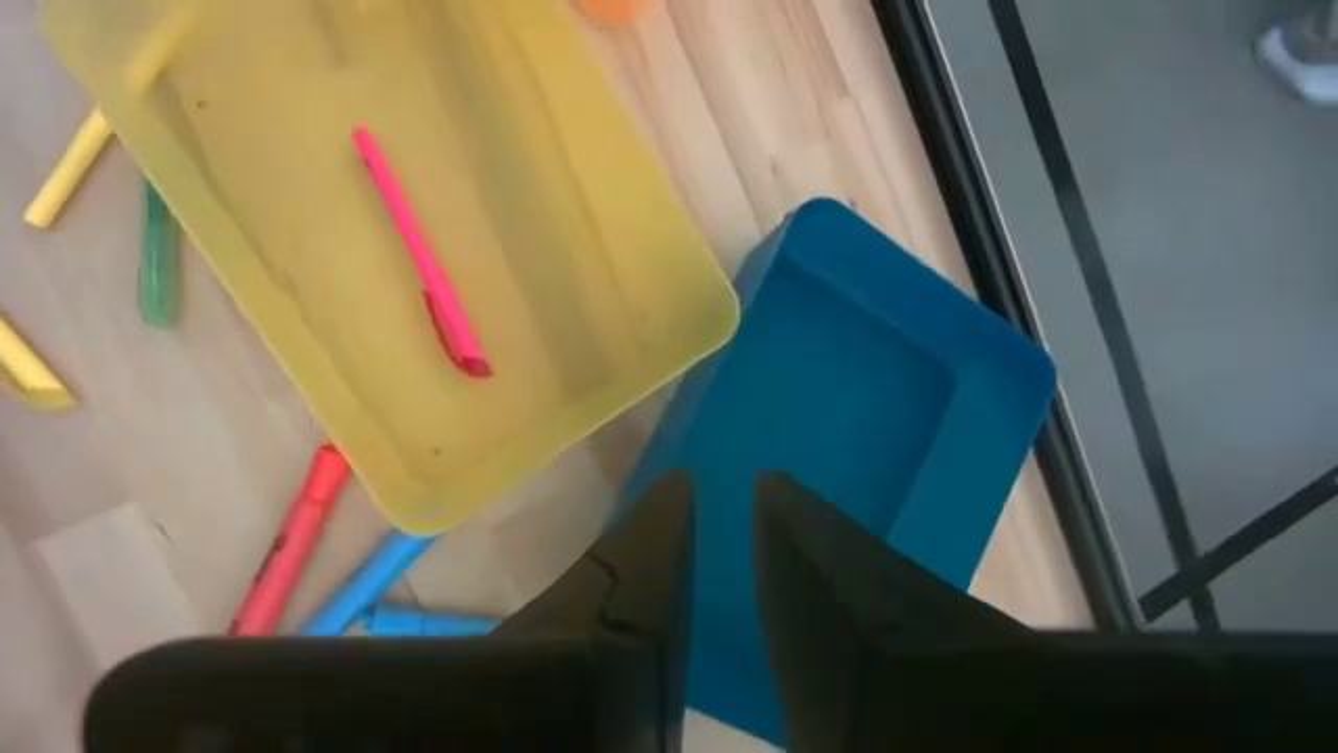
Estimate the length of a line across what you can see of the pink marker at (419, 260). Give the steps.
Physical size ≈ 13.6 cm
Opposite edges: (354, 129), (476, 374)
Apparent size = √((476 − 354)² + (374 − 129)²) = 274 px
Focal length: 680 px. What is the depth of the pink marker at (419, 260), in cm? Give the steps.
Depth = focal length × physical size / apparent size = 680 × 13.6 / 274 = 33.8 cm
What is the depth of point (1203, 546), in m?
1.702
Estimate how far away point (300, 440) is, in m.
0.333
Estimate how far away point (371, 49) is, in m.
0.343
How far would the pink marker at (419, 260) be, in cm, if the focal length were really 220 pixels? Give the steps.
Depth = focal length × physical size / apparent size = 220 × 13.6 / 274 = 10.9 cm
